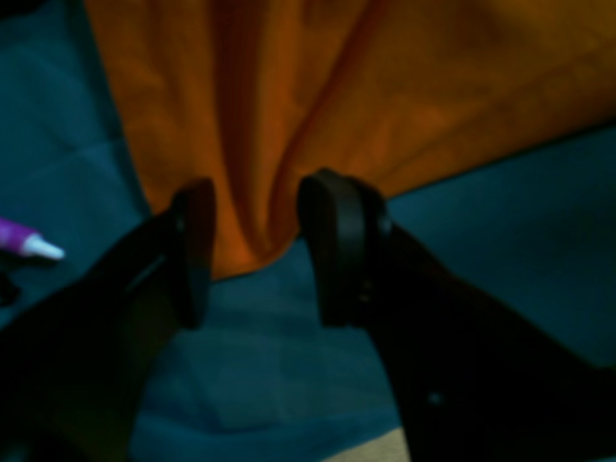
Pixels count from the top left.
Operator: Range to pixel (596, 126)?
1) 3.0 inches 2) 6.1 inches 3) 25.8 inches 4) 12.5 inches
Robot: 2
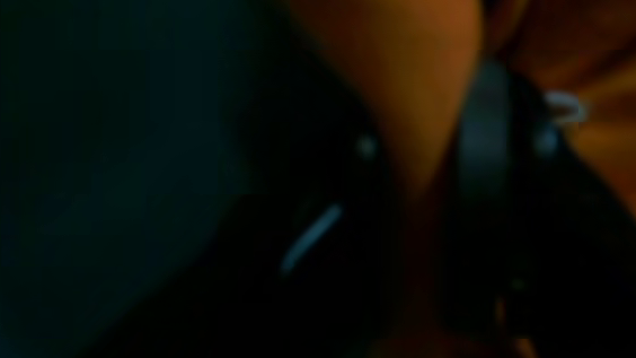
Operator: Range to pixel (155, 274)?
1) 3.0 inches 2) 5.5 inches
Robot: 2
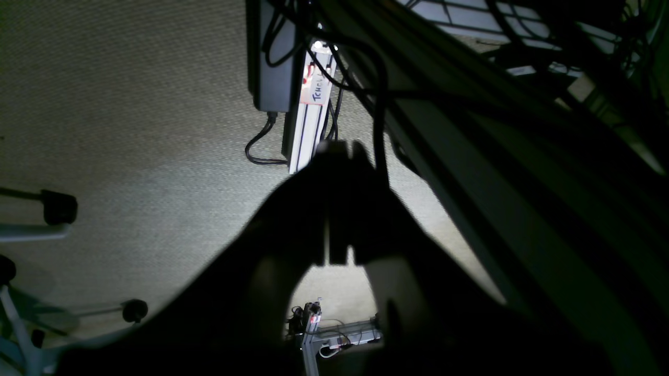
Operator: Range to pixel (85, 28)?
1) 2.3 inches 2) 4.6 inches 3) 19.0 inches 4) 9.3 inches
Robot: 3
